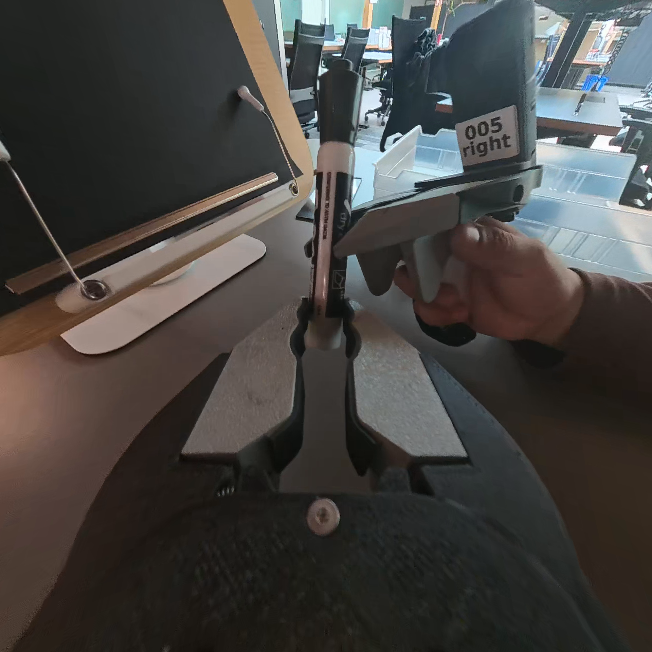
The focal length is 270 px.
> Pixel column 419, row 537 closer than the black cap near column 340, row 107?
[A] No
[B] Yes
[B] Yes
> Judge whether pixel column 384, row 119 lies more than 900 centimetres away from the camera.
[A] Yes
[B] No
[B] No
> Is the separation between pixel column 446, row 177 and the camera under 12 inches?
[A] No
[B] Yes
[B] Yes
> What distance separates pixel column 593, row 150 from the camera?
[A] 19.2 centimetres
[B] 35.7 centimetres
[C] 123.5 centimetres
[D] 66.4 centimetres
[B] 35.7 centimetres
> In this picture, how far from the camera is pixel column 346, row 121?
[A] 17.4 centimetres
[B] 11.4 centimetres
[B] 11.4 centimetres
